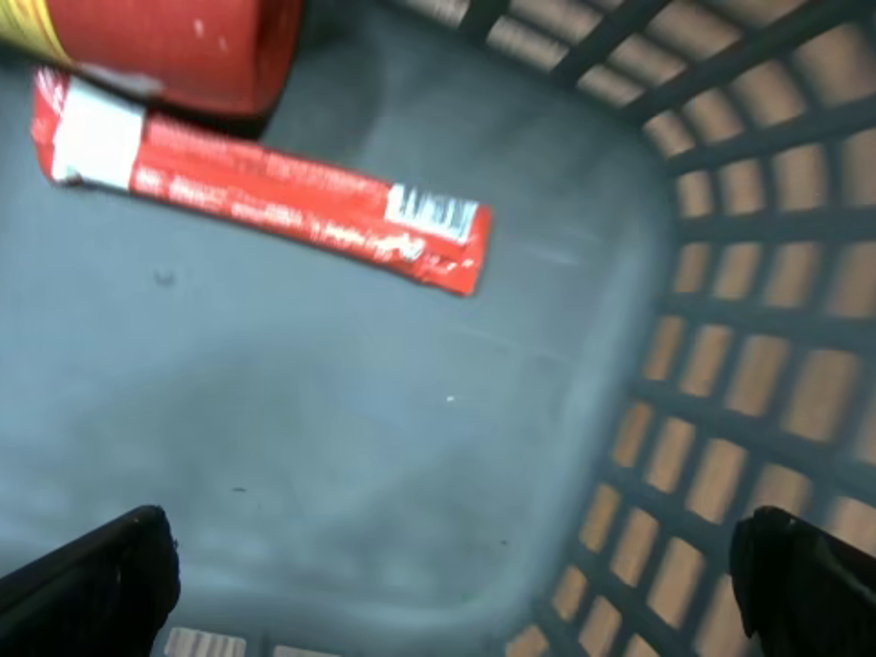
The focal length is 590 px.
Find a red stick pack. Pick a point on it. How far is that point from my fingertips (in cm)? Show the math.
Where the fingertips would meet: at (457, 539), depth ≈ 9.5 cm
Red stick pack: at (110, 145), depth ≈ 18.8 cm
Forward = object depth − fingertip depth = 18.8 − 9.5 = 9.3 cm
Right of the fingertips ≈ -11.2 cm
Down from the fingertips ≈ -9.3 cm
Straight-line distance = √(forward² + right² + down²) = √(9.3² + (-11.2)² + (-9.3)²) = 17.3 cm
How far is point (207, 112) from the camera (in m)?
0.195
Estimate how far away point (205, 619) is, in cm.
20.9
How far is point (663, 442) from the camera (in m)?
0.216
